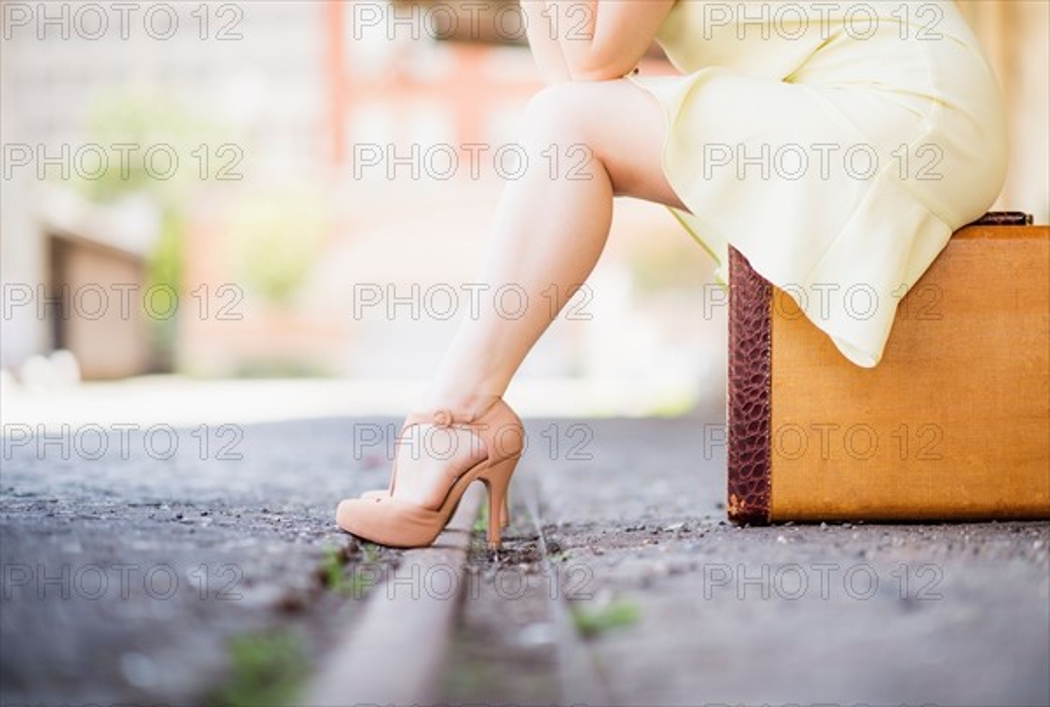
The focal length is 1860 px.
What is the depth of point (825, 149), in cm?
233.3
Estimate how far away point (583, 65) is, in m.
2.410
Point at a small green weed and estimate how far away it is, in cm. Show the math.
Location: (604, 616)
Endpoints: (574, 622), (639, 611)
Apparent size = √((639 − 574)² + (622 − 611)²) = 66 px
Physical size ≈ 6.5 cm
Depth = focal length × physical size / apparent size = 1860 × 6.5 / 66 = 183.2 cm
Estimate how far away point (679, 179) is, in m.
2.366
